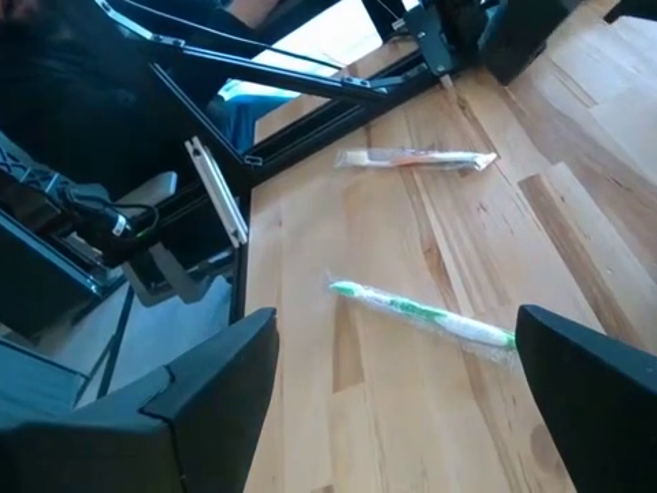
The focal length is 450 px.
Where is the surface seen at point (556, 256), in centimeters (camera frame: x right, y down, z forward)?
(17.9, 0.8, 33.3)

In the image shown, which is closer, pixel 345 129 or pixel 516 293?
pixel 516 293

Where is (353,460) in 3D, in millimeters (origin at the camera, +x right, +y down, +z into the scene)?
(20, 161, 331)

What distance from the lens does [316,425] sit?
1.200 feet

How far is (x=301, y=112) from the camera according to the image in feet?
2.276

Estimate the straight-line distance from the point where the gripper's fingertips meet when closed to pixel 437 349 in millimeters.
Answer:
254

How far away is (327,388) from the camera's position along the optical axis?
38.1cm

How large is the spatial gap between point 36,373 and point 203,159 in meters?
1.865

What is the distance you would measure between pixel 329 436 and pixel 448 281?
0.160m

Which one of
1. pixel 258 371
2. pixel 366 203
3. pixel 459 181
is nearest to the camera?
pixel 258 371

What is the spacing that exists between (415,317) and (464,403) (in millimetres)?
83

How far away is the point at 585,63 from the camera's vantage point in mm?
434

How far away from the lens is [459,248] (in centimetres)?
39.0

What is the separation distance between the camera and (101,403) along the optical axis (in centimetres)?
6.4

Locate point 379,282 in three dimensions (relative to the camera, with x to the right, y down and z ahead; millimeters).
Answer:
(50, 34, 418)

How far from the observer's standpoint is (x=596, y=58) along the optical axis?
1.412 feet

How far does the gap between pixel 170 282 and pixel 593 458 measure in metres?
1.240

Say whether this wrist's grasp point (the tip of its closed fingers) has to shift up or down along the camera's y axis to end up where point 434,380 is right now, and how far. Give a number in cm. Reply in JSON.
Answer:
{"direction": "down", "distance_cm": 8.3}

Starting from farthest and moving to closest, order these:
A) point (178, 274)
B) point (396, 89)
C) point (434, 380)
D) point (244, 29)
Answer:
1. point (178, 274)
2. point (244, 29)
3. point (396, 89)
4. point (434, 380)

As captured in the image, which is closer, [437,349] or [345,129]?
[437,349]

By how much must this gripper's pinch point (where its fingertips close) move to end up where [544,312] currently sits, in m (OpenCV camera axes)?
(0.030, -0.003, -0.012)

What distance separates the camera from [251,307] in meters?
0.500

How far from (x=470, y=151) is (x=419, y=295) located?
0.172 m

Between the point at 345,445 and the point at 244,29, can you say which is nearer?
the point at 345,445

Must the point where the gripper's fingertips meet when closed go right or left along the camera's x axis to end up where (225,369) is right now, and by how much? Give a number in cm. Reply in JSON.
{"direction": "left", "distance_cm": 3.6}

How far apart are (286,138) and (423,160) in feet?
0.801

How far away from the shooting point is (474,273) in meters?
0.366
